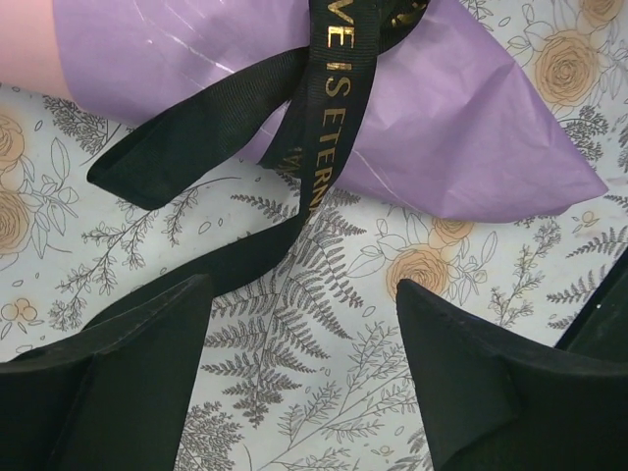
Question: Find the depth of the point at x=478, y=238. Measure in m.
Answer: The camera is 0.233m from the point at x=478, y=238.

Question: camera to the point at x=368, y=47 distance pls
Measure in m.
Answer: 0.132m from the camera.

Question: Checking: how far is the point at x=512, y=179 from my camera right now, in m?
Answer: Estimated at 0.184m.

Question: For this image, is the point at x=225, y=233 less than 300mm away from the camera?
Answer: Yes

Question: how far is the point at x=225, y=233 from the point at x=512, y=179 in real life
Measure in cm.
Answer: Roughly 14.9cm.

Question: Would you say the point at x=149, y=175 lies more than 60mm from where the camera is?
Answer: Yes

